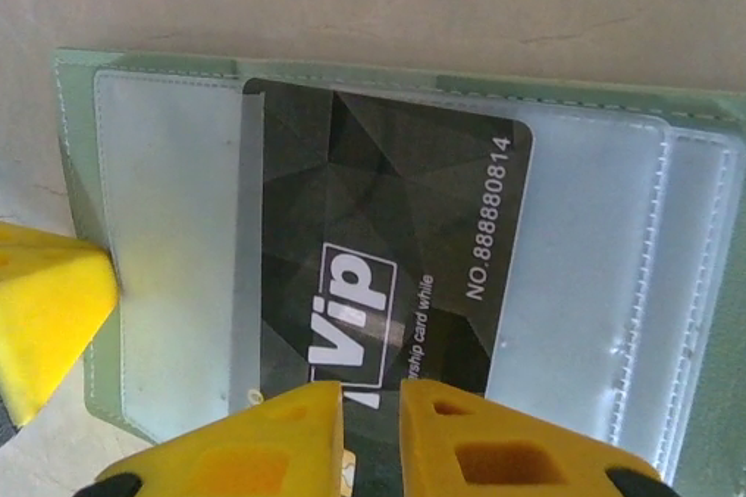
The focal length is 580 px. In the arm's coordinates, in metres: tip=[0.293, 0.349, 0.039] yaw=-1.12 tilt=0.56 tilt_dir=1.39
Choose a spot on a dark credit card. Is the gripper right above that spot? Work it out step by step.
Dark credit card: at (382, 208)
Spot straight below the gripper: (400, 380)
Offset right in the image ≈ -0.003 m
Offset up in the image ≈ 0.031 m
Image right, in the arm's axes = (cos(yaw), sin(yaw)) = (cos(-1.12), sin(-1.12)) = (0.436, -0.900)
Image up, in the arm's axes = (-sin(yaw), cos(yaw)) = (0.900, 0.436)
Move = offset right * image right + offset up * image up = -0.003 * (0.436, -0.900) + 0.031 * (0.900, 0.436) = (0.027, 0.016) m
New position = tip + move = (0.293, 0.349) + (0.027, 0.016) = (0.320, 0.365) m
Distance to move = sqrt(0.027^2 + 0.016^2) = 0.031 m
Lined up (within 0.02 m)? 0.031 >= 0.02, so no
